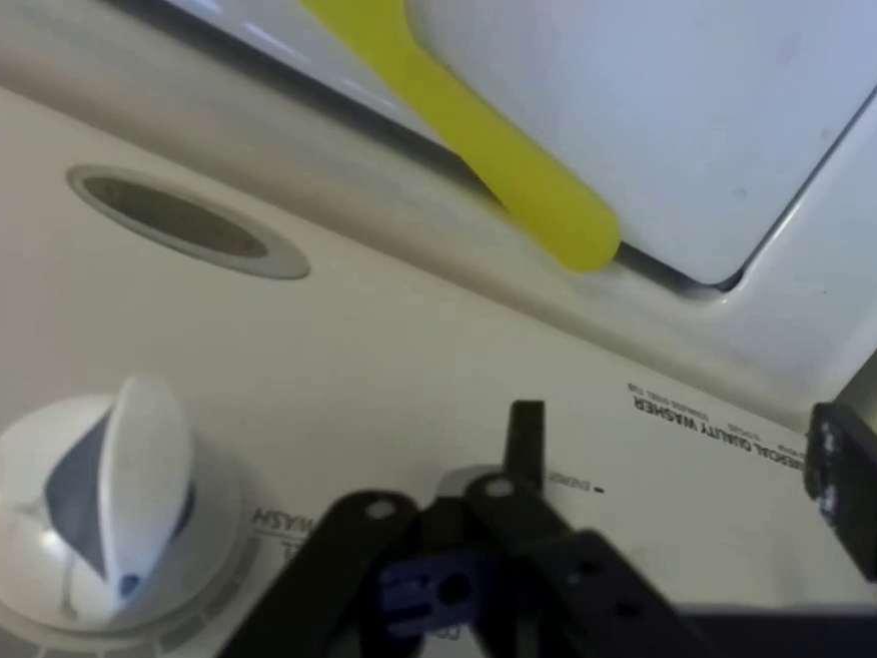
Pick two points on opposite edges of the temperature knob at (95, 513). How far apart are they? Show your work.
Physical size ≈ 3.9 cm
Edge pixels: (27, 416), (166, 613)
Size in the image = √((166 - 27)² + (613 - 416)²) = 241 px
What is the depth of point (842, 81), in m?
0.238
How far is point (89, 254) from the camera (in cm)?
13.9
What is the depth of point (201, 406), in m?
0.139
